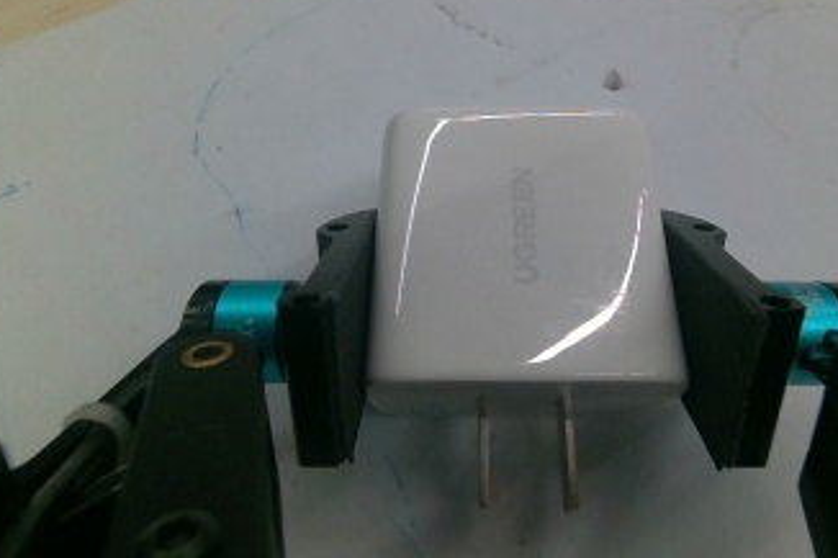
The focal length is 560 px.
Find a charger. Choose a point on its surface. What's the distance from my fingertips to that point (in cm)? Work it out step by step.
Where the fingertips would meet: pixel (516, 280), depth ≈ 11.2 cm
Charger: pixel (523, 312), depth ≈ 8.1 cm
Ahead = object depth - fingertip depth = 8.1 - 11.2 = -3.1 cm
Right of the fingertips ≈ -0.2 cm
Down from the fingertips ≈ 0.3 cm
Total distance = sqrt(ahead^2 + right^2 + down^2) = sqrt((-3.1)^2 + (-0.2)^2 + 0.3^2) = 3.1 cm
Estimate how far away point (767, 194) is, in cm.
12.0
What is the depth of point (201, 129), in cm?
13.2
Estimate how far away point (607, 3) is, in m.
0.147
